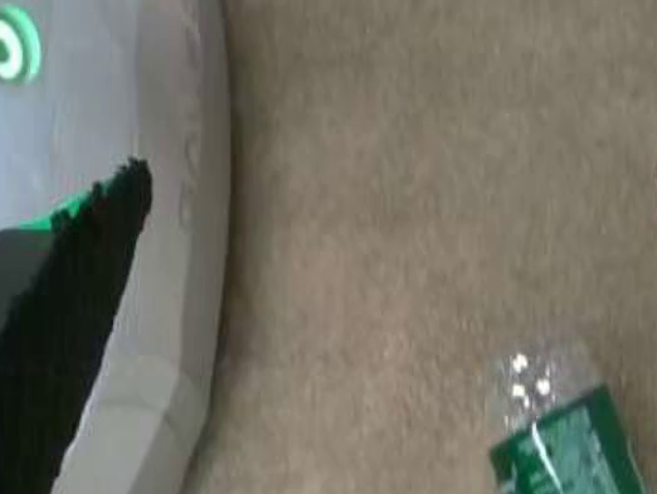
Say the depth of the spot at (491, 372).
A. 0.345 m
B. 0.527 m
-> A
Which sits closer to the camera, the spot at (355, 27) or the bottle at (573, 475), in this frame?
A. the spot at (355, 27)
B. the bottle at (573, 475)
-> B
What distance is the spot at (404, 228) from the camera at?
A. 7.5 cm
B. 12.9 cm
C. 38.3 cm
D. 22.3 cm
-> C
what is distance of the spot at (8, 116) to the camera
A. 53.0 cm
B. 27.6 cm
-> B
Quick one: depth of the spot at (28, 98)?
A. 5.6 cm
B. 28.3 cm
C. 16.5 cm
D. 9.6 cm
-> B
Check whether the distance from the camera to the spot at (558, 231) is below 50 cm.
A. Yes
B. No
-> A
